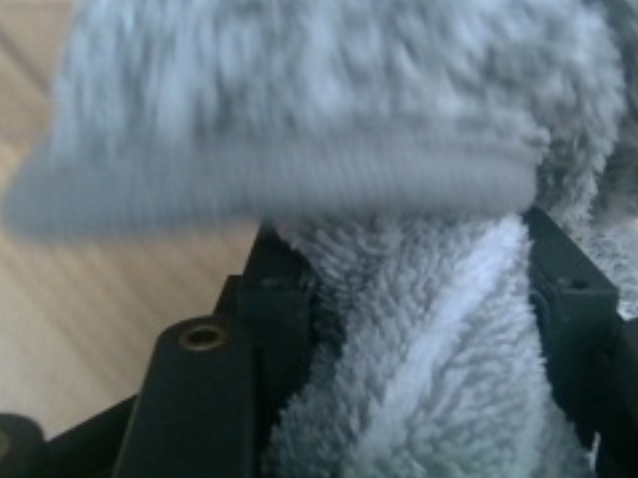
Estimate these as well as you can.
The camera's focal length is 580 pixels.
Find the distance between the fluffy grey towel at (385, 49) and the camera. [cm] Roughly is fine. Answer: 7 centimetres
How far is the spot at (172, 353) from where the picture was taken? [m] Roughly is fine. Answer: 0.07 metres
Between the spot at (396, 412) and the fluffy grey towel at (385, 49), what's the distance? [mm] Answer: 44 millimetres
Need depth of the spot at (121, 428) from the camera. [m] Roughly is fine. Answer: 0.07 metres
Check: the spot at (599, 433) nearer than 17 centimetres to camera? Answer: yes
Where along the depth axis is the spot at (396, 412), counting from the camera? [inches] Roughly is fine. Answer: 3 inches
